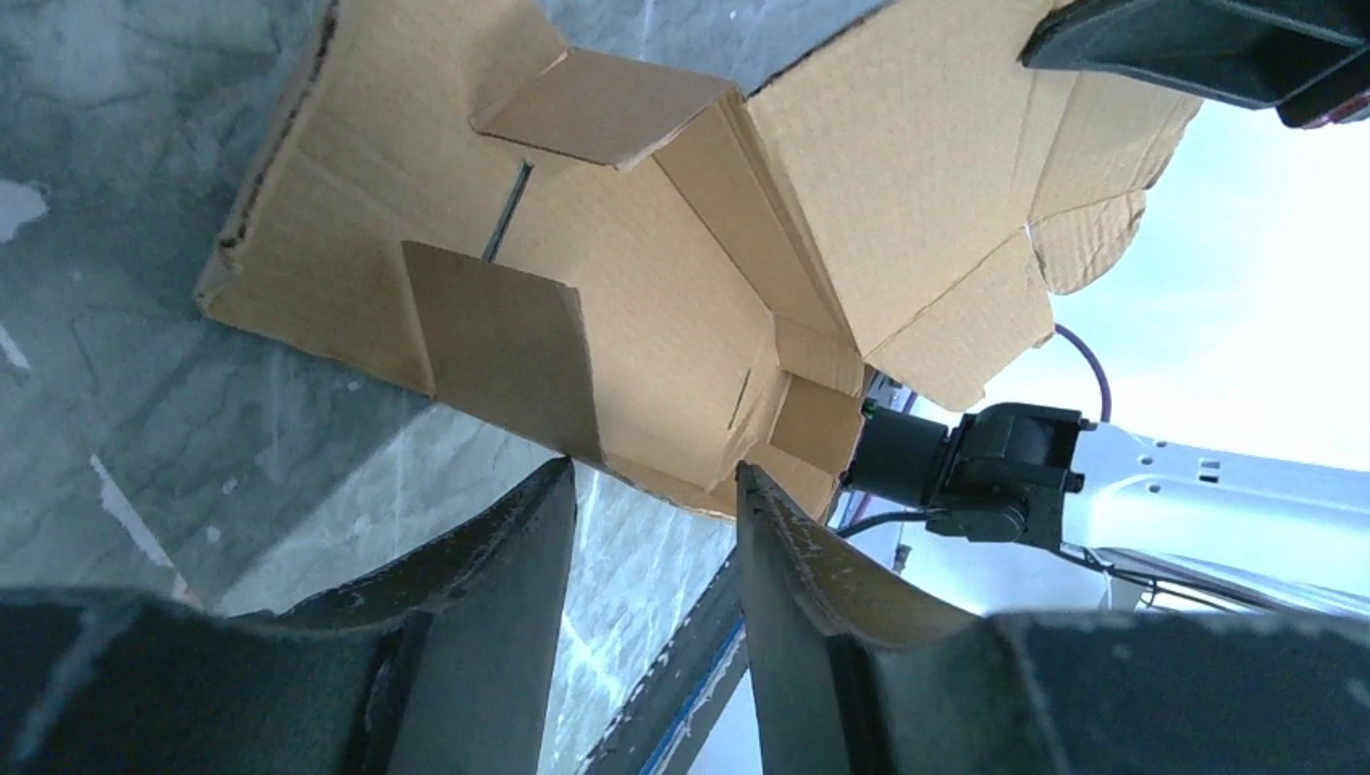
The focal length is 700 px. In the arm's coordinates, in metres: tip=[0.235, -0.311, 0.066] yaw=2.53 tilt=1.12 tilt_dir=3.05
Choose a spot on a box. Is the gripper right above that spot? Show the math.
Box: at (829, 226)
Going straight down, the gripper lands at: (469, 416)
Error right in the picture ≈ 0.082 m
Error up in the picture ≈ 0.039 m
Picture right, in the arm's axes = (cos(yaw), sin(yaw)) = (cos(2.53), sin(2.53)) = (-0.819, 0.574)
Picture up, in the arm's axes = (-sin(yaw), cos(yaw)) = (-0.574, -0.819)
Move = error right × picture right + error up × picture up = 0.082 × (-0.819, 0.574) + 0.039 × (-0.574, -0.819) = (-0.090, 0.015) m
Target = tip + move = (0.235, -0.311) + (-0.090, 0.015) = (0.145, -0.296) m
Distance to move = √((-0.090)² + 0.015²) = 0.091 m
Lined up (within 0.02 m)? 0.091 ≥ 0.02, so no
